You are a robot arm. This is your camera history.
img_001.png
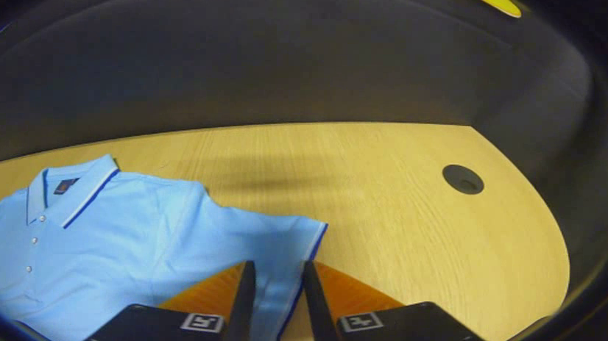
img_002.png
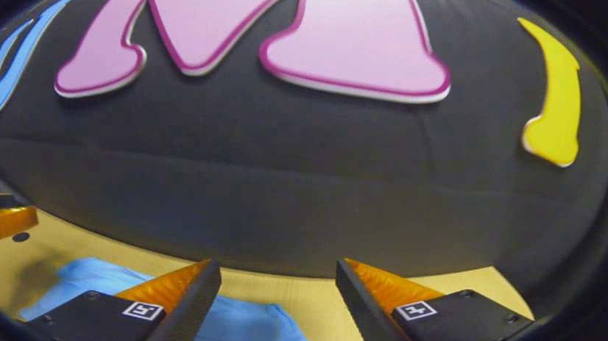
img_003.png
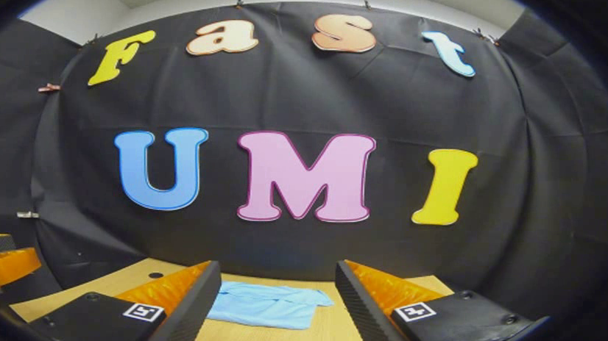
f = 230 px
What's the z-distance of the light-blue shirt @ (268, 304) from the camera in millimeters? 461 mm.
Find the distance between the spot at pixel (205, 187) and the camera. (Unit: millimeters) 498 mm.
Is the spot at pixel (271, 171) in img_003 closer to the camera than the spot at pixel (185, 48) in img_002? No.
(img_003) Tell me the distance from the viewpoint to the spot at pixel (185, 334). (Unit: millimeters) 57 mm.
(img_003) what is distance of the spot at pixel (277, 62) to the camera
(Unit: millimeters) 431 mm.
